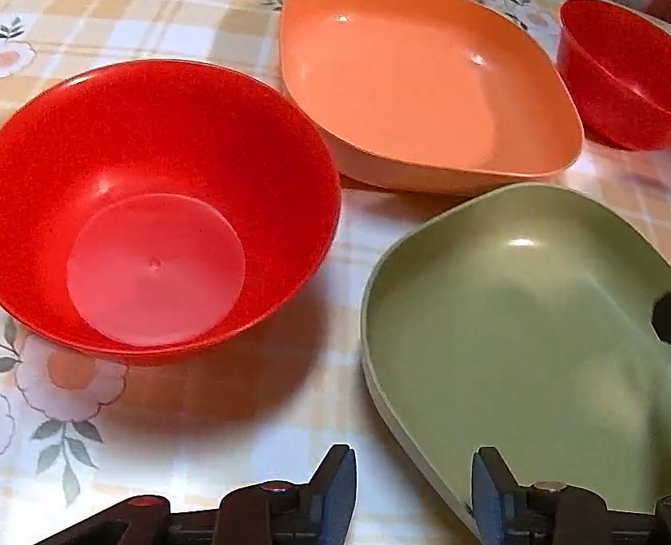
The surface at (327, 49) and the surface at (99, 217) sit about 5.6 inches from each other.
The z-distance from the camera to the surface at (255, 98) is 7.5 inches.
The camera is separated from the surface at (642, 439) by 7.3 inches.
The actual distance between the surface at (111, 247) and the surface at (255, 98) is close to 2.7 inches.
